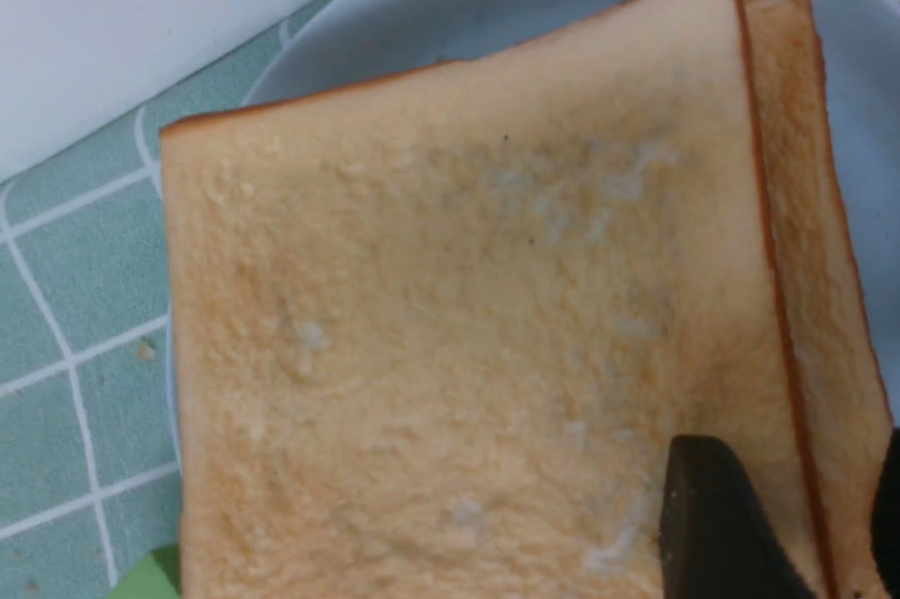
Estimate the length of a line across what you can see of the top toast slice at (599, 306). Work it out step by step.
Actual size ≈ 12.3 cm
Edges: (173, 328), (861, 293)
Size in the image = √((861 − 173)² + (328 − 293)²) = 689 px
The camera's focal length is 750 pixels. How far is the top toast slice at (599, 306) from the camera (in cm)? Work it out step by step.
Depth = focal length × actual size ÷ size in the image = 750 × 12.3 ÷ 689 = 13.4 cm
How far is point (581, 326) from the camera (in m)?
0.130
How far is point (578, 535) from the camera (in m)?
0.126
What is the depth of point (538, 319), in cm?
13.2
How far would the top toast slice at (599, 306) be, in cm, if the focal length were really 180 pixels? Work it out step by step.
Depth = focal length × actual size ÷ size in the image = 180 × 12.3 ÷ 689 = 3.2 cm
